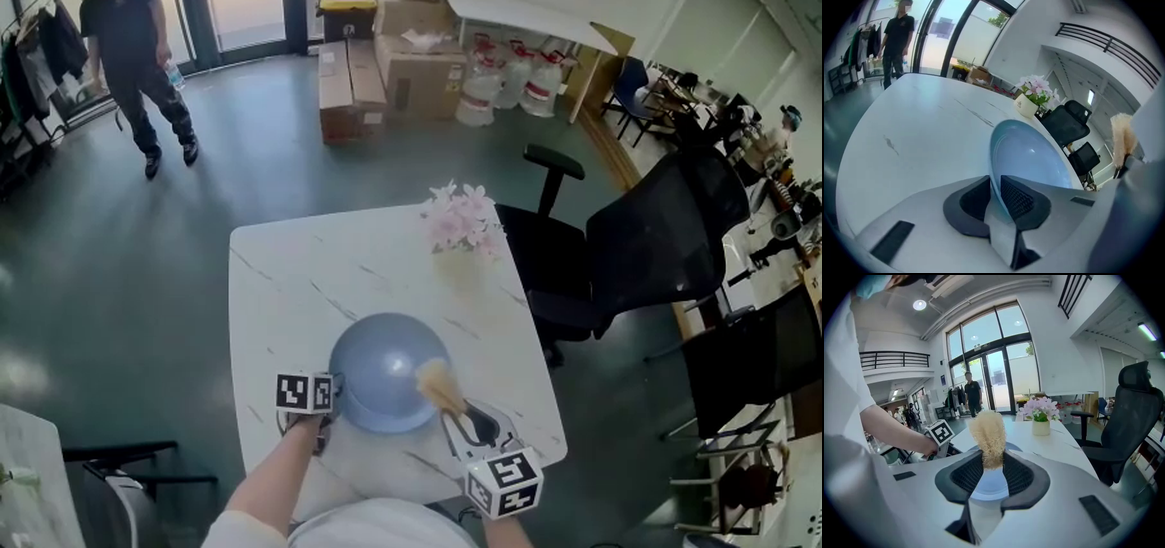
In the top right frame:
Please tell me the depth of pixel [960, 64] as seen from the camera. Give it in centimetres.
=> 155.2 cm
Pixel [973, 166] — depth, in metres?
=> 0.113 m
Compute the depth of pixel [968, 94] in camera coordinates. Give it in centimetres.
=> 25.1 cm
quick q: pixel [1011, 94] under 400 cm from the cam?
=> yes
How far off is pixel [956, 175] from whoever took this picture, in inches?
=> 3.7 in
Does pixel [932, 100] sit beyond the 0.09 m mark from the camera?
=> yes
